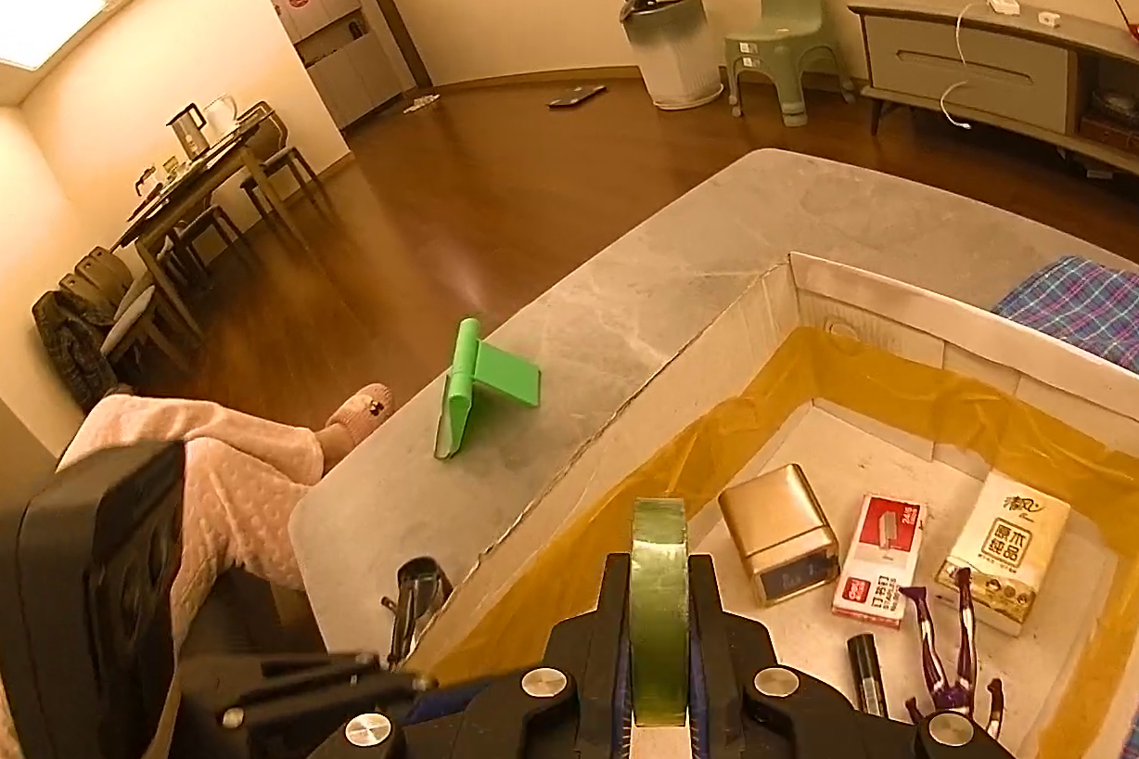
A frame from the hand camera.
To grasp the tape roll, the gripper must open about 0.010 meters.
Along the camera's viewing axis, the tape roll is 0.102 meters out.
